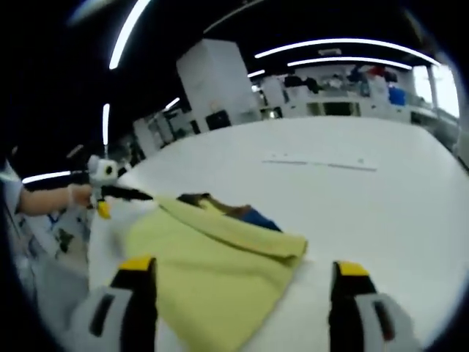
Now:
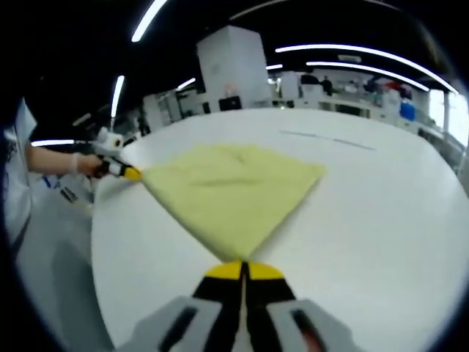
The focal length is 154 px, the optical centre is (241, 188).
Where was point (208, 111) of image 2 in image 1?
[197, 130]
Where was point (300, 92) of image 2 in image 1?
[286, 97]
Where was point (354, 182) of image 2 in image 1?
[352, 248]
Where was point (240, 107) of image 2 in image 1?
[228, 122]
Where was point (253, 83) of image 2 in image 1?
[237, 95]
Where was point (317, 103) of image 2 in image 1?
[305, 105]
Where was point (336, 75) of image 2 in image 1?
[319, 71]
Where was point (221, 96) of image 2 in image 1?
[207, 113]
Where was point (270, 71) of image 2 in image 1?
[252, 78]
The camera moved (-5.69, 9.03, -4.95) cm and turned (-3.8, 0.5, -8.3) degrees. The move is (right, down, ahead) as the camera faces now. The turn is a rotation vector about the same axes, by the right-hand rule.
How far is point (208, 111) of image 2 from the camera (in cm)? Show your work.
In image 1: (197, 130)
Lens distortion: too large to triangulate
Depth: about 309.6 cm
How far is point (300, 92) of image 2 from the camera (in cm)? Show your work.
In image 1: (286, 97)
Lens distortion: too large to triangulate
Depth: about 205.4 cm
